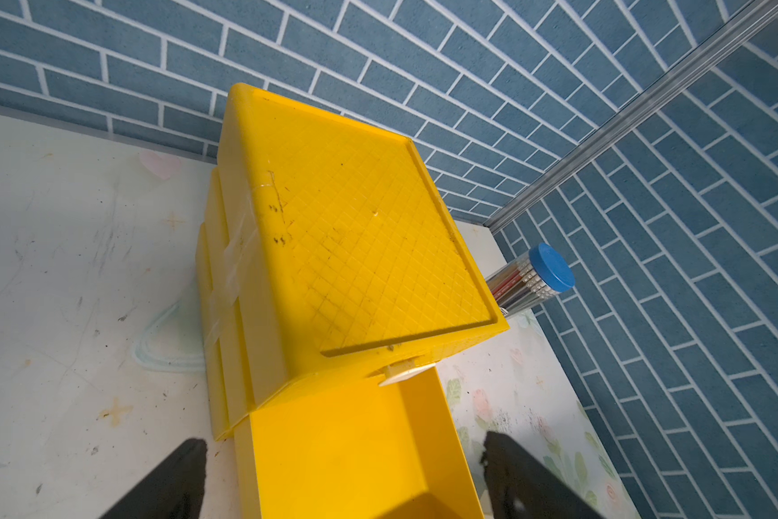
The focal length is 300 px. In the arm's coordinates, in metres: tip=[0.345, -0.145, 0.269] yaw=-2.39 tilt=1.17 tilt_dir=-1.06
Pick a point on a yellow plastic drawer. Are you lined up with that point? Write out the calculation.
Yellow plastic drawer: pixel (355, 289)
Where the gripper would land if lowered vertically: (206, 485)
Gap right in the picture ≈ 0.028 m
Gap up in the picture ≈ 0.083 m
Picture right, in the arm's axes = (cos(yaw), sin(yaw)) = (cos(-2.39), sin(-2.39)) = (-0.731, -0.683)
Picture up, in the arm's axes = (-sin(yaw), cos(yaw)) = (0.683, -0.731)
Move = gap right × picture right + gap up × picture up = 0.028 × (-0.731, -0.683) + 0.083 × (0.683, -0.731) = (0.036, -0.080) m
Target = tip + move = (0.345, -0.145) + (0.036, -0.080) = (0.381, -0.225) m
Distance to move = √(0.036² + (-0.080)²) = 0.088 m
Lined up (within 0.02 m)? 0.088 ≥ 0.02, so no
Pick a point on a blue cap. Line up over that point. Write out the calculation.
Blue cap: pixel (549, 264)
Where the gripper would land if lowered vertically: (206, 485)
Gap right in the picture ≈ 0.336 m
Gap up in the picture ≈ 0.222 m
Picture right, in the arm's axes = (cos(yaw), sin(yaw)) = (cos(-2.39), sin(-2.39)) = (-0.731, -0.683)
Picture up, in the arm's axes = (-sin(yaw), cos(yaw)) = (0.683, -0.731)
Move = gap right × picture right + gap up × picture up = 0.336 × (-0.731, -0.683) + 0.222 × (0.683, -0.731) = (-0.094, -0.392) m
Target = tip + move = (0.345, -0.145) + (-0.094, -0.392) = (0.251, -0.537) m
Distance to move = √((-0.094)² + (-0.392)²) = 0.403 m
Lined up to begin with (within 0.02 m)? 0.403 ≥ 0.02, so no
